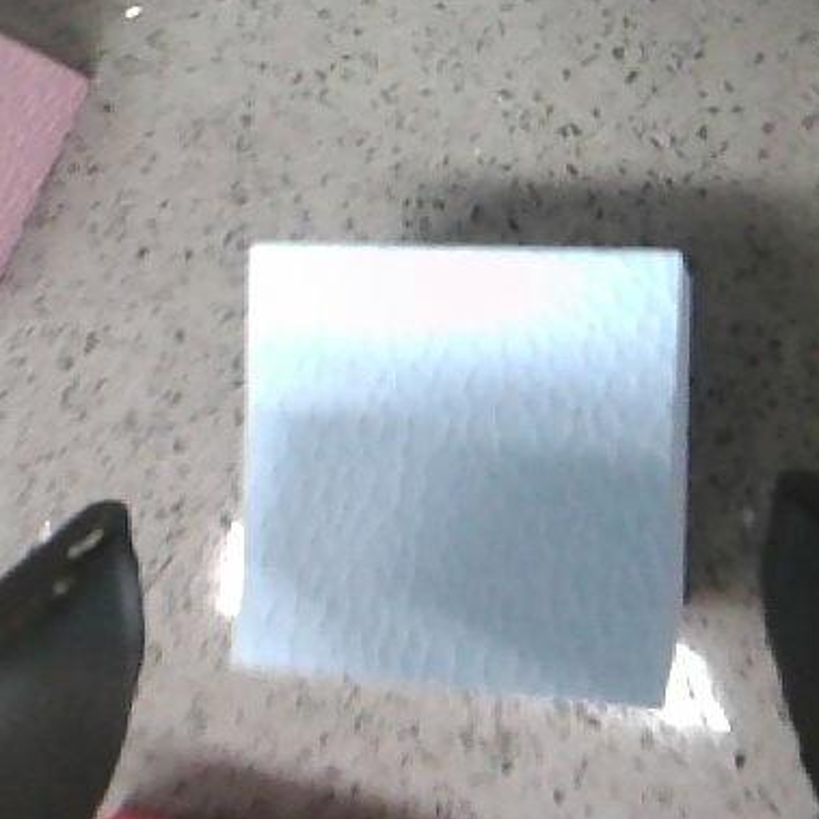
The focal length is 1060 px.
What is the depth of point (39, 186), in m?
0.23
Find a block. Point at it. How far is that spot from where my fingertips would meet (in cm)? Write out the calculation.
Where the fingertips would meet: at (470, 569), depth ≈ 11.7 cm
Block: at (465, 498), depth ≈ 13.8 cm
Forward = object depth − fingertip depth = 13.8 − 11.7 = 2.1 cm
Right of the fingertips ≈ 0.0 cm
Down from the fingertips ≈ -0.3 cm
Straight-line distance = √(forward² + right² + down²) = √(2.1² + 0.0² + (-0.3)²) = 2.1 cm
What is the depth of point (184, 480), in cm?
21.6
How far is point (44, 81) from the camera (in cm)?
21.1
